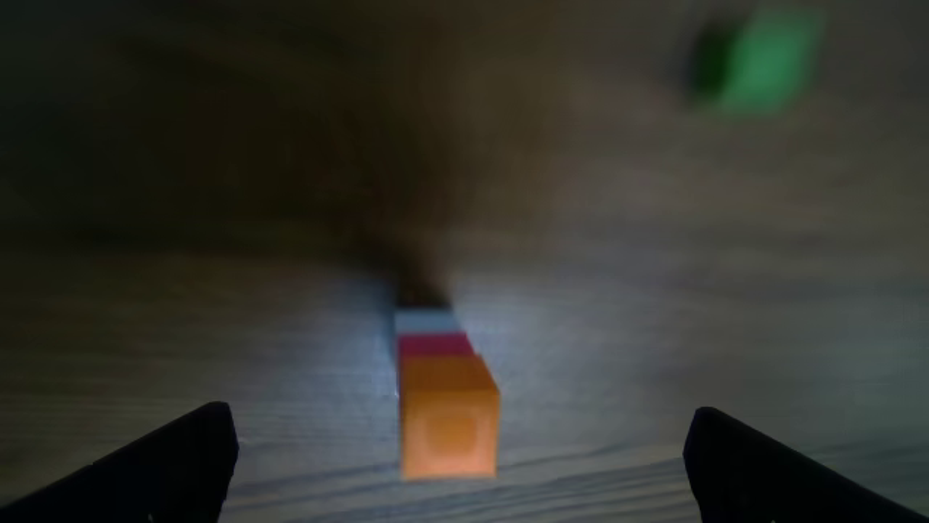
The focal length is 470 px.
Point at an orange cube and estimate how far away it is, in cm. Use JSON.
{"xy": [446, 419], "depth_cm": 13.0}
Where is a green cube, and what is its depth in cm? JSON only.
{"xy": [755, 58], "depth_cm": 18.0}
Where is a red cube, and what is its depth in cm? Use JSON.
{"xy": [434, 346], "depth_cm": 16.6}
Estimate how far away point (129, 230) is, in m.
0.178
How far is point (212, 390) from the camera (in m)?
0.195
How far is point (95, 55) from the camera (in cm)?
16.6
